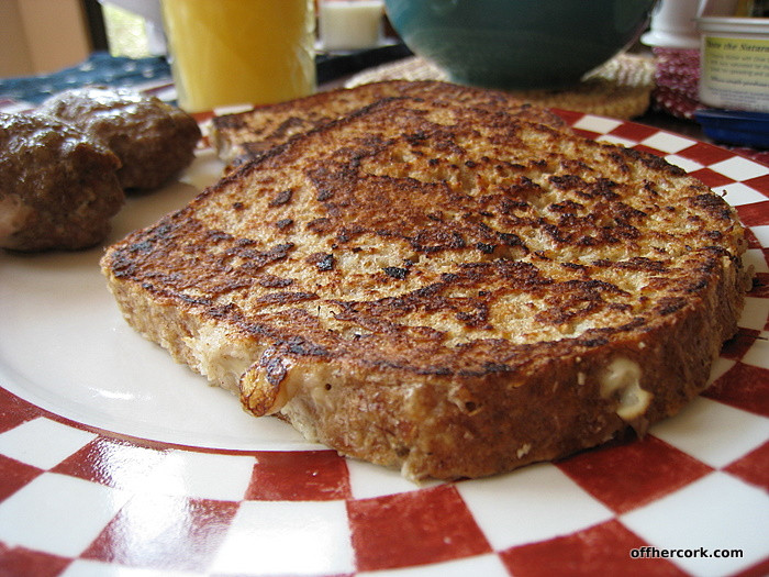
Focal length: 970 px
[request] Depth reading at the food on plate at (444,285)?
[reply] About 18.8 centimeters.
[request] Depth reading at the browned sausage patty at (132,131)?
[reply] About 26.4 centimeters.
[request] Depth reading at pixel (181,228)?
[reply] About 22.1 centimeters.
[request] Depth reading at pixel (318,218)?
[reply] About 21.4 centimeters.
